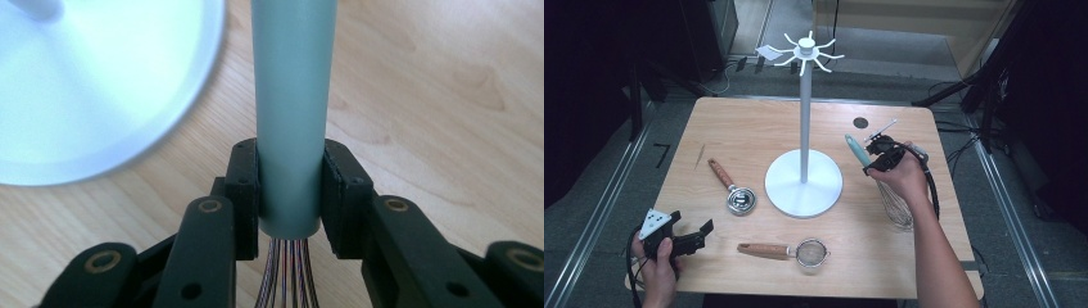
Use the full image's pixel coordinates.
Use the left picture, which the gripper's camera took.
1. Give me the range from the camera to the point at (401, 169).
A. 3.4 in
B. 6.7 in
B. 6.7 in
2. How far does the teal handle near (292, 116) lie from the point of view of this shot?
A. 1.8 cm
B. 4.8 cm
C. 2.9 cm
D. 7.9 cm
D. 7.9 cm
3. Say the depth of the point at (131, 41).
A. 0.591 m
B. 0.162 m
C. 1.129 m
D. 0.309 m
B. 0.162 m
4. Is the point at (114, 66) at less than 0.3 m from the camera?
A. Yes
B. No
A. Yes
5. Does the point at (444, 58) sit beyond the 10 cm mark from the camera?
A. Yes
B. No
A. Yes
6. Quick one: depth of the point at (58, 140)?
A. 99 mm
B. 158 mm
B. 158 mm
